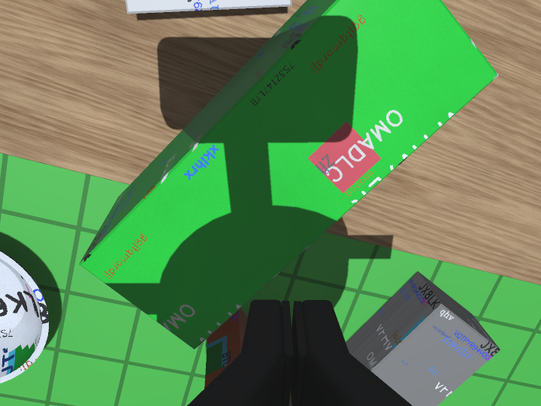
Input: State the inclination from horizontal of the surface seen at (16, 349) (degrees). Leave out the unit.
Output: 49
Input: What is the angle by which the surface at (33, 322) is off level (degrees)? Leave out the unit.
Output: 48
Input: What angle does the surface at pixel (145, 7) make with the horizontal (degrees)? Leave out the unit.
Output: 2
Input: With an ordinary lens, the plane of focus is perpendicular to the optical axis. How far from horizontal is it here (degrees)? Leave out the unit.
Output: 22
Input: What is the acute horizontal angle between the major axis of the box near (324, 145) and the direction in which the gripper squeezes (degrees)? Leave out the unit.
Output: 46
